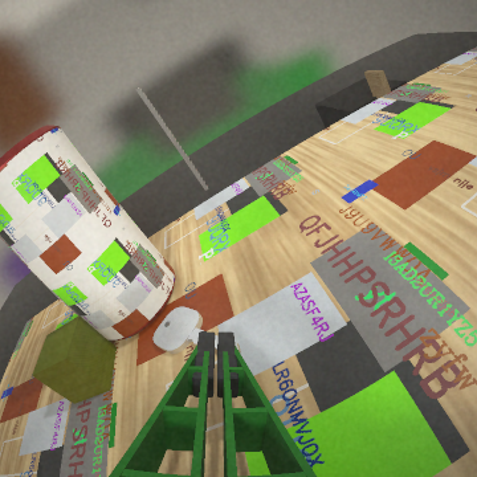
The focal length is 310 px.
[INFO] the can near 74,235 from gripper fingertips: 8 cm
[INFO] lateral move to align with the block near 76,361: left by 7 cm
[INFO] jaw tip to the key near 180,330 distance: 4 cm
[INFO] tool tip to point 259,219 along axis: 8 cm
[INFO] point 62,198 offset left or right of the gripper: left by 7 cm
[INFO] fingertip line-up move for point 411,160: right by 11 cm / up by 8 cm
